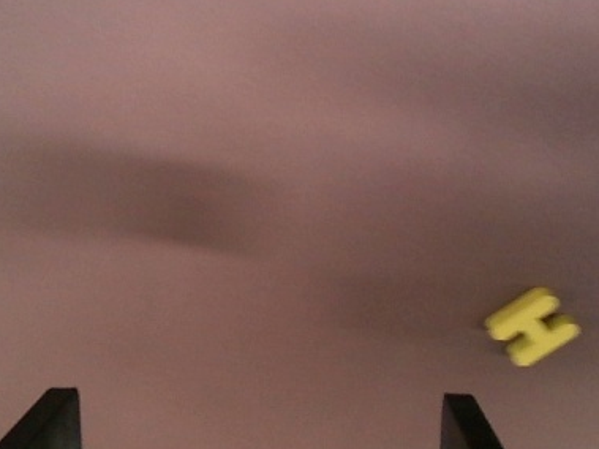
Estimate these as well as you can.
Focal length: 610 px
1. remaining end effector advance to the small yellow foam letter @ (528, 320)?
110 mm.
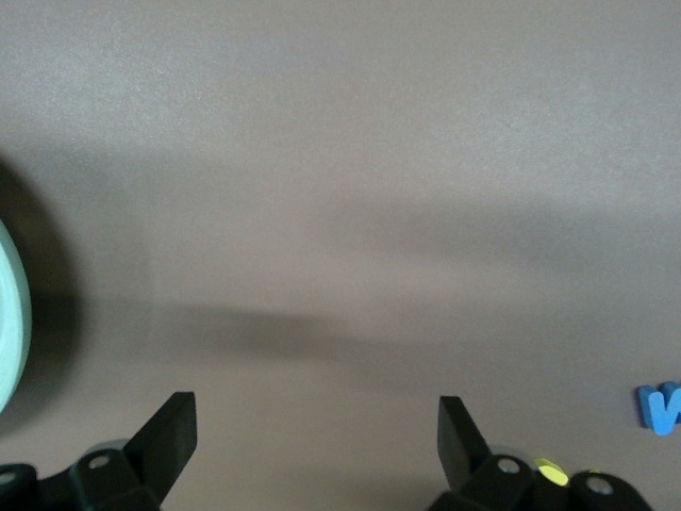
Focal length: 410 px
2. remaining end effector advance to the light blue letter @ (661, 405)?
81 mm.
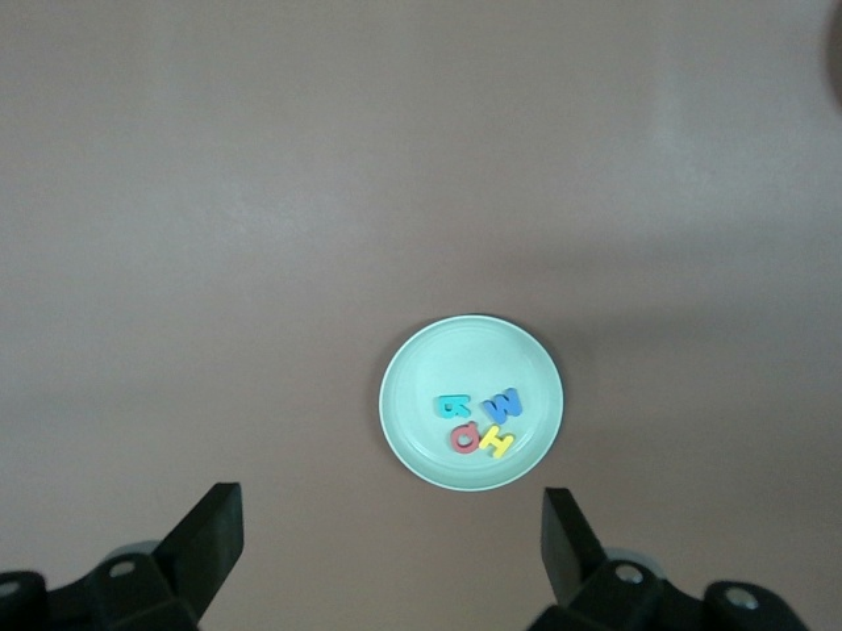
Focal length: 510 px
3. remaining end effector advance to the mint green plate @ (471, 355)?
406 mm.
